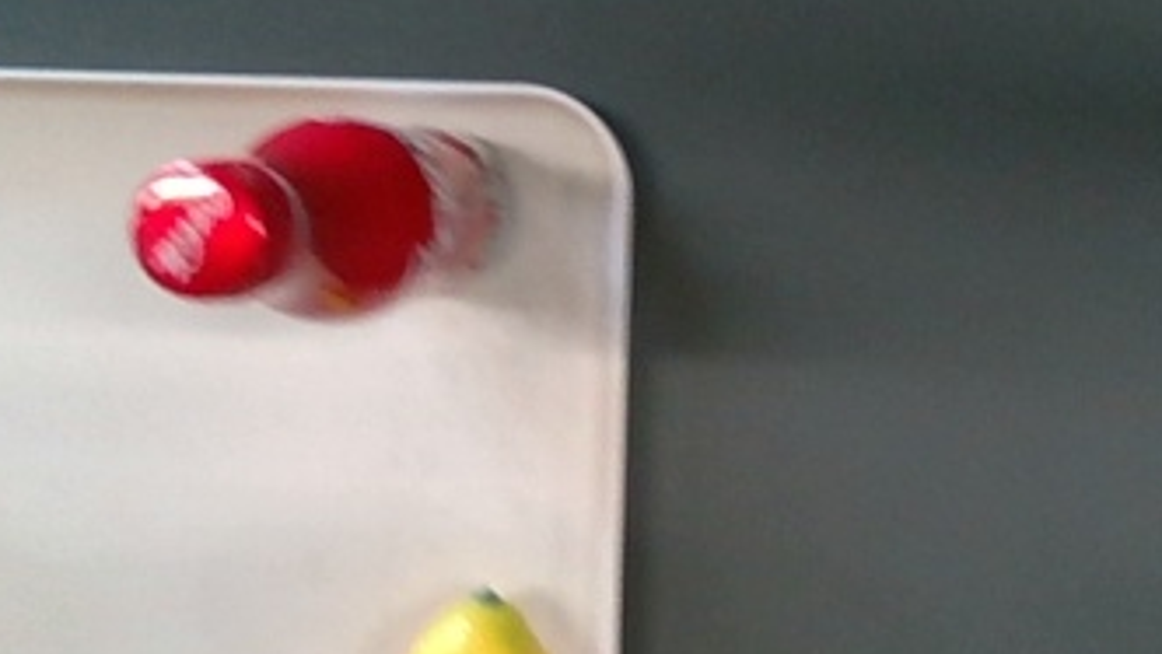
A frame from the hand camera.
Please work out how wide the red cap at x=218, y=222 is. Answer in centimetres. 3.0
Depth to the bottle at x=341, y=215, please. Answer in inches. 11.9
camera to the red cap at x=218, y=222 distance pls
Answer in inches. 10.3
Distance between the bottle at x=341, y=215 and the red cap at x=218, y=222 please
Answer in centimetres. 4.2
